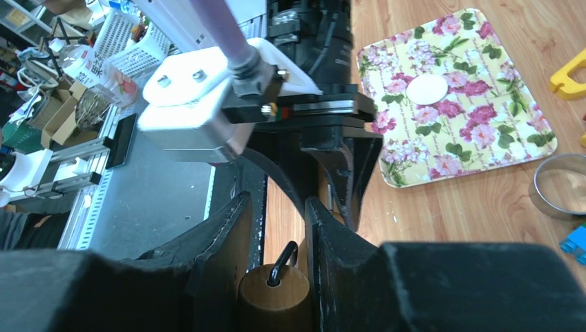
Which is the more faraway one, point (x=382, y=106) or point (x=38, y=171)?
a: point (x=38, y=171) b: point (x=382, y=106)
a
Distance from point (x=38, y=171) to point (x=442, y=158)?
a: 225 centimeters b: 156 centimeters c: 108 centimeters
c
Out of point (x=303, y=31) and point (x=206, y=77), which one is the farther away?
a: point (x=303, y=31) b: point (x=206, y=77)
a
